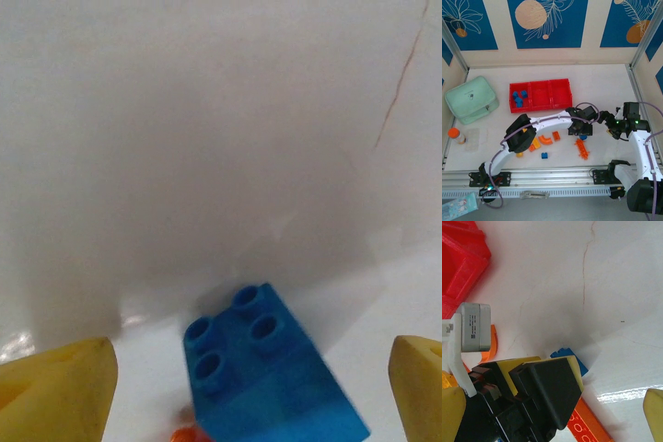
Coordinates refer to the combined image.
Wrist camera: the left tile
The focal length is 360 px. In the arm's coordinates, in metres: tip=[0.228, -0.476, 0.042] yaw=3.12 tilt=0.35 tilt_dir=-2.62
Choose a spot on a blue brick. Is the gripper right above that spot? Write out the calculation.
Blue brick: pixel (264, 373)
Spot straight below the gripper: (252, 355)
Offset right in the picture ≈ -0.001 m
Offset up in the picture ≈ 0.004 m
Picture right, in the arm's axes = (cos(yaw), sin(yaw)) = (cos(3.12), sin(3.12)) = (-1.000, 0.022)
Picture up, in the arm's axes = (-sin(yaw), cos(yaw)) = (-0.022, -1.000)
Move = offset right * picture right + offset up * picture up = -0.001 * (-1.000, 0.022) + 0.004 * (-0.022, -1.000) = (0.001, -0.004) m
New position = tip + move = (0.228, -0.476) + (0.001, -0.004) = (0.229, -0.480) m
Length of the move = sqrt(0.001^2 + (-0.004)^2) = 0.004 m
Lined up (within 0.02 m)? 0.004 < 0.02, so yes
